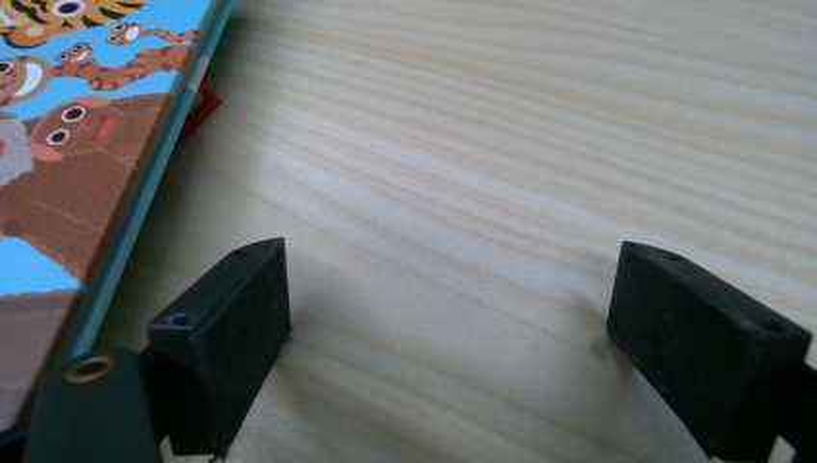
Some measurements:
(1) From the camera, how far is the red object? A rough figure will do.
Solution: Roughly 13 cm.
